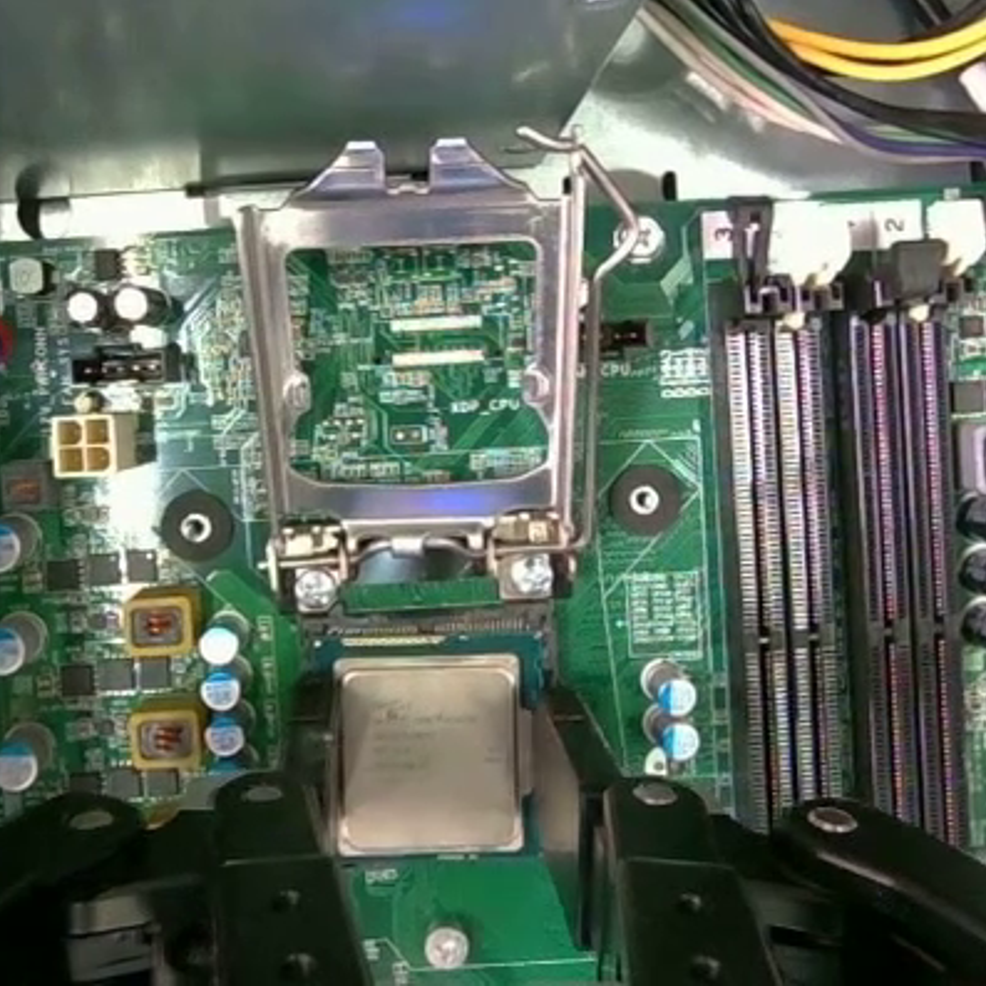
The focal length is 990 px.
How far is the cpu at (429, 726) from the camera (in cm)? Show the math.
Real size ≈ 3.3 cm
Edge pixels: (428, 657), (433, 854)
Size in the image = √((433 - 428)² + (854 - 657)²) = 197 px
Distance = focal length × real size / size in the image = 990 × 3.3 / 197 = 16.6 cm
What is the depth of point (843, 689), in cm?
16.6
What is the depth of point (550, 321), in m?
0.142
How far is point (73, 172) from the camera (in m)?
0.155
